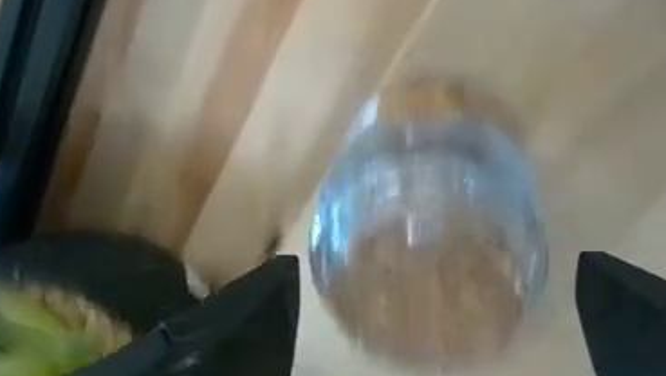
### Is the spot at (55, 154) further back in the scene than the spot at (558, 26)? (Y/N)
Y

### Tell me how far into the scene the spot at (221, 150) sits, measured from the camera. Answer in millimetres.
Approx. 200 millimeters

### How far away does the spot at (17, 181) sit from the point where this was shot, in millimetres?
Approx. 194 millimeters

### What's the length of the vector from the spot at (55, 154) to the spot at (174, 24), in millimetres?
Approx. 65 millimeters

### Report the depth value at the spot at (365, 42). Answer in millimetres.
Approx. 176 millimeters

